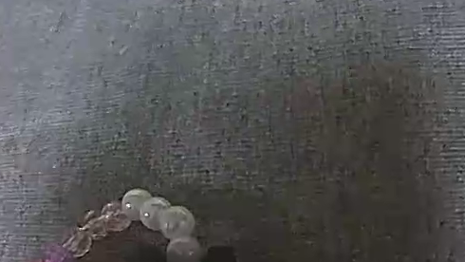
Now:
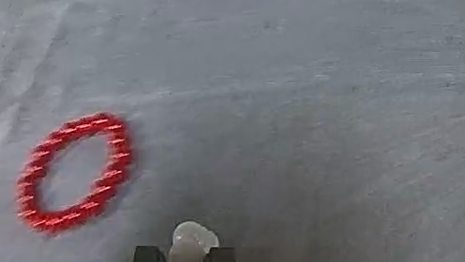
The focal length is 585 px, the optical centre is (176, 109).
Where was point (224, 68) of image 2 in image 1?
[6, 99]
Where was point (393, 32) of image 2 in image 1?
[240, 0]
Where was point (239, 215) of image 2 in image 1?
out of view
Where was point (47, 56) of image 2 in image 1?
out of view
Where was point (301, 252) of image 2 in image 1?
out of view
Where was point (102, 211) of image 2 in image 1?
out of view
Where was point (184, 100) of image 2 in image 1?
out of view
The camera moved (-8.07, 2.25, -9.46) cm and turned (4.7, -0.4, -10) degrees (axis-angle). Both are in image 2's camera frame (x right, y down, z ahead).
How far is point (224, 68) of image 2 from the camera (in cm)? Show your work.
In image 1: (6, 99)
Lens distortion: too large to triangulate
Estimated depth ~ 28.9 cm
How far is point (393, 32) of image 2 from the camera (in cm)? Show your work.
In image 1: (240, 0)
Lens distortion: too large to triangulate
Estimated depth ~ 26.8 cm
